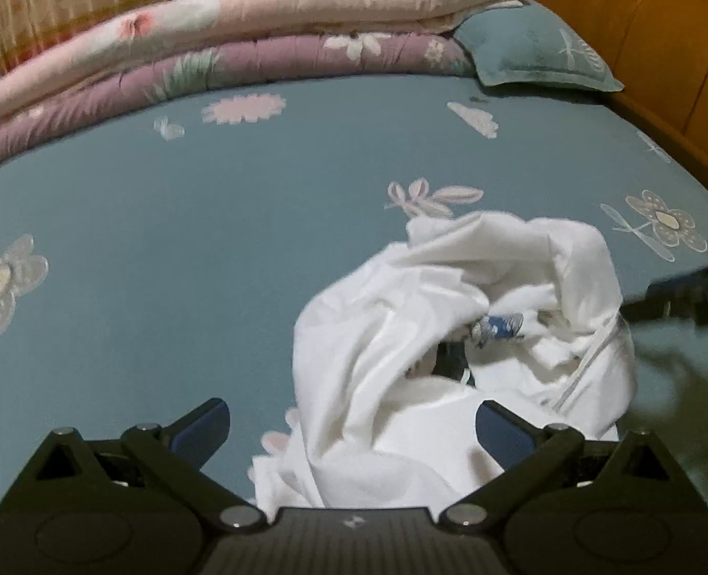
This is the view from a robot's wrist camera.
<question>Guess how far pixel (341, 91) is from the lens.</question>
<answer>I'd say 657 mm.</answer>
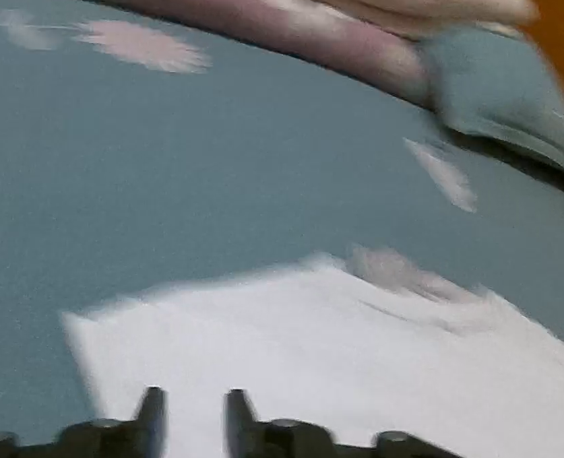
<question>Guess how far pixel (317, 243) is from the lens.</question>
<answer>I'd say 371 mm.</answer>
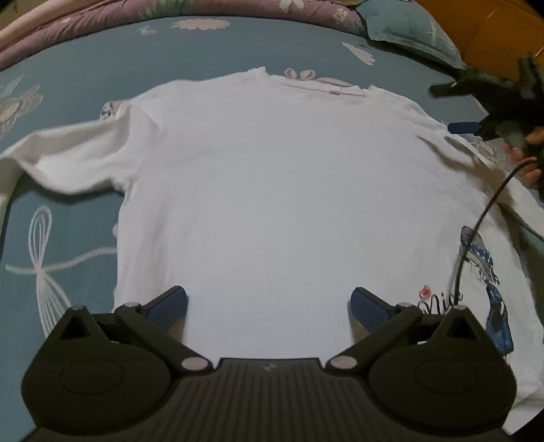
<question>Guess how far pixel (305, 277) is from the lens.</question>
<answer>I'd say 169 mm.</answer>
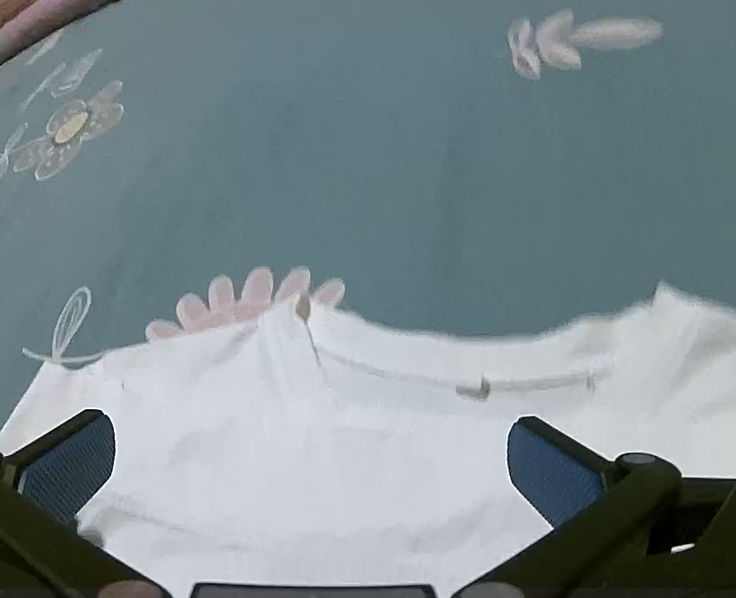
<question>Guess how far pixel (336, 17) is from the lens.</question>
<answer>I'd say 545 mm.</answer>
